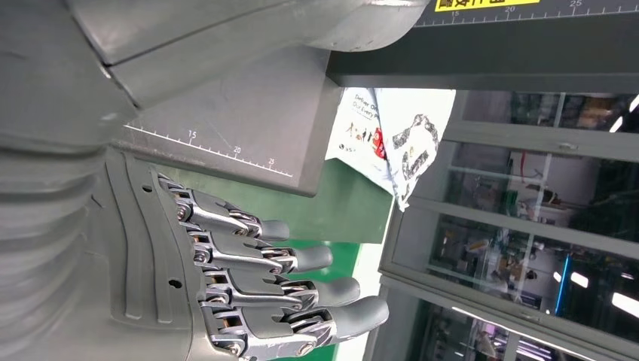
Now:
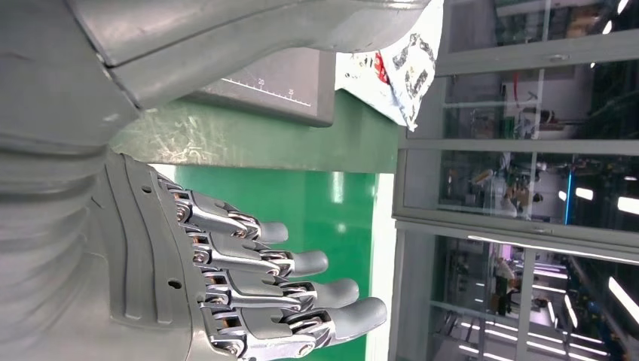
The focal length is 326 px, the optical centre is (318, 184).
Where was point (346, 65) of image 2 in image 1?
[342, 136]
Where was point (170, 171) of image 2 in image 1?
hidden
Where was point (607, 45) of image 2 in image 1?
[614, 144]
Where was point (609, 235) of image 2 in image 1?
[599, 335]
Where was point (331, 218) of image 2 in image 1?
hidden
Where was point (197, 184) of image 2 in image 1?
hidden
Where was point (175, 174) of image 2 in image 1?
hidden
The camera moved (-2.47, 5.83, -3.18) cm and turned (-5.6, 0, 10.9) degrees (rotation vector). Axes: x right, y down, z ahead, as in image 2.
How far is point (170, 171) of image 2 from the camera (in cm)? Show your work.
Match in image 1: hidden, so can't triangulate
Depth by eye ≈ 30.8 cm
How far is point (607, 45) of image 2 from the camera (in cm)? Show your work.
Match in image 1: (614, 144)
Lens distortion: small
Corrected for the turn = (614, 144) rotated by (5.6, 0, -10.9) degrees = (605, 54)
Shift in y = 54 - 45 = 9 px, too small to triangulate
Depth by eye ≈ 181.0 cm
